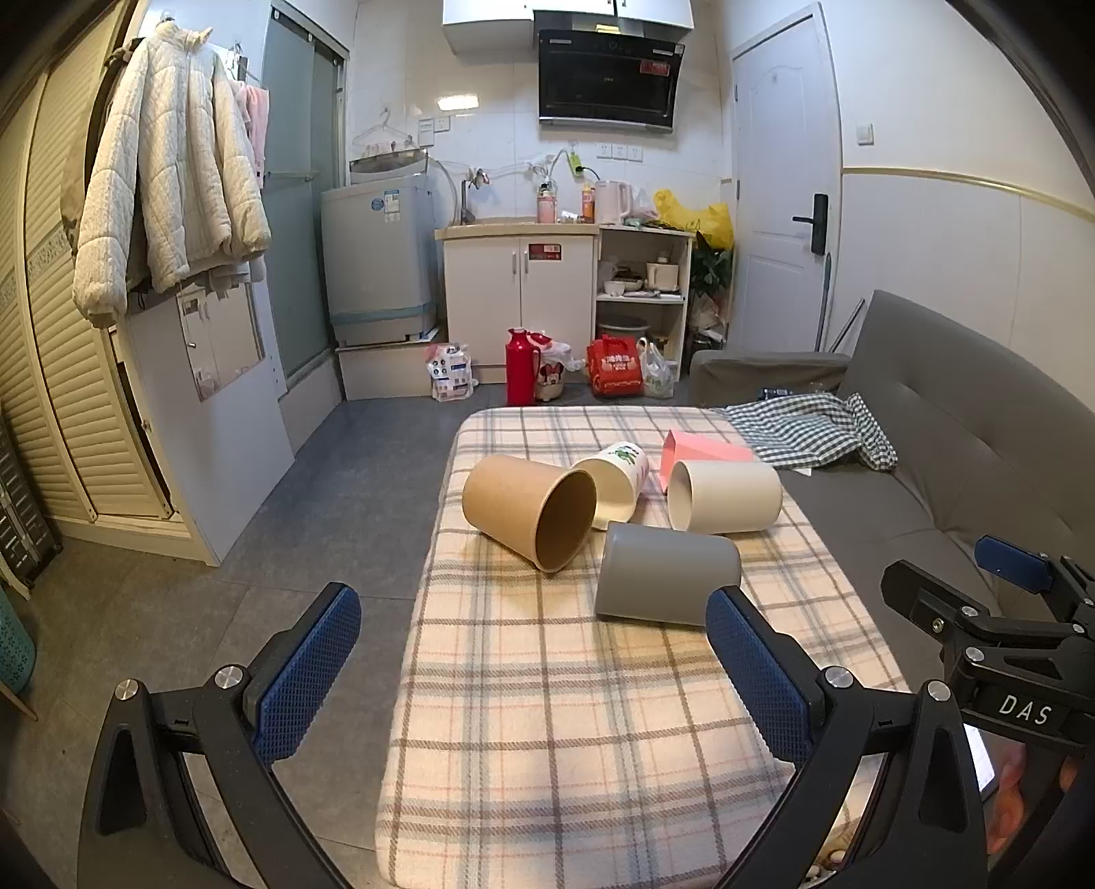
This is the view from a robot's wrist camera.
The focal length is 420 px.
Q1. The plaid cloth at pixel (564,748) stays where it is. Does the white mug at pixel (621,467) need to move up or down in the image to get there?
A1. Down

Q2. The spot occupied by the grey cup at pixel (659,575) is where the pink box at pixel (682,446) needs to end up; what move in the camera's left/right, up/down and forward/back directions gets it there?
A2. 6.9cm left, 9.3cm down, 14.6cm back

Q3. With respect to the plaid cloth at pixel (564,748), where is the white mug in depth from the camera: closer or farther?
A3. Farther

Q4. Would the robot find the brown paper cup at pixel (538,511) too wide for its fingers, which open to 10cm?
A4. No

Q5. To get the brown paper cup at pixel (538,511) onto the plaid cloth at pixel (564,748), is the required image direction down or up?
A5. Down

